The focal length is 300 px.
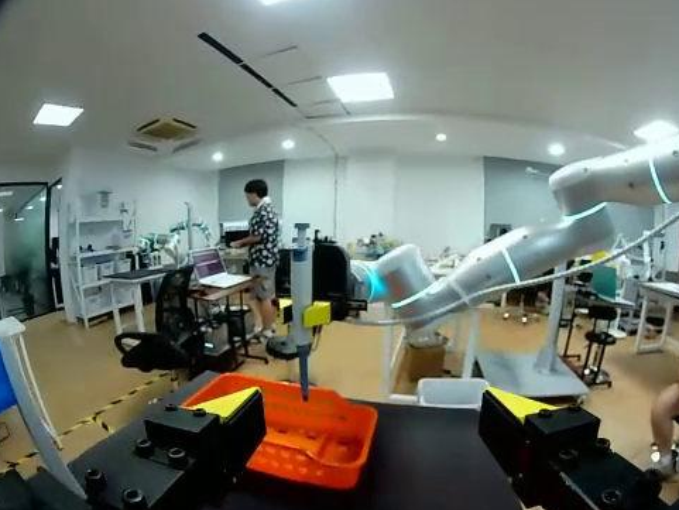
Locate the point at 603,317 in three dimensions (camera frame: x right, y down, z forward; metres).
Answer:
(2.133, 0.456, 1.696)

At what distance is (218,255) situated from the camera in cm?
231.8

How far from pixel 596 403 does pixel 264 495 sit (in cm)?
226.9

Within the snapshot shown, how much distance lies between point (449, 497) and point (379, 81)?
301.2 cm

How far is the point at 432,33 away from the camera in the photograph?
171.2 centimetres

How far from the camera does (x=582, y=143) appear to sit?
113.27 inches

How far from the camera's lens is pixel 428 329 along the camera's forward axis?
542 millimetres

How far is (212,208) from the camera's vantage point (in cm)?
610.2

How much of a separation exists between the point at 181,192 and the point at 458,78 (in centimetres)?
505.3

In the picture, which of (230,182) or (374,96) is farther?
(230,182)

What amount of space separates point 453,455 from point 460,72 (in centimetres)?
290.3

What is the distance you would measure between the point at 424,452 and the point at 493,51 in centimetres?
264.7

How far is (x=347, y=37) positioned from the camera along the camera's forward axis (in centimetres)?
187.7

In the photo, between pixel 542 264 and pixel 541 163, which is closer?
pixel 542 264

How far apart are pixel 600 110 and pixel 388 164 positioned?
340.4 cm

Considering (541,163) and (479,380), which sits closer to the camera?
(479,380)

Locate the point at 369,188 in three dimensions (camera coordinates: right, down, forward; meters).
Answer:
(0.483, -1.118, 4.940)

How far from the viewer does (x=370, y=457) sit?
1.292 ft

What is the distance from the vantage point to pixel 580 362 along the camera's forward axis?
1992 millimetres

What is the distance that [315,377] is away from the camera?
86.72 inches

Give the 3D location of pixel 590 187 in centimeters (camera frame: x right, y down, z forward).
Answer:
(40.8, -12.6, 35.8)

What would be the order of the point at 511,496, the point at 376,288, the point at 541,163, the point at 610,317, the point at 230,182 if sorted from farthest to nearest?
the point at 230,182
the point at 541,163
the point at 610,317
the point at 376,288
the point at 511,496

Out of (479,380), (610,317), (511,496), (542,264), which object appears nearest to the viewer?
(511,496)
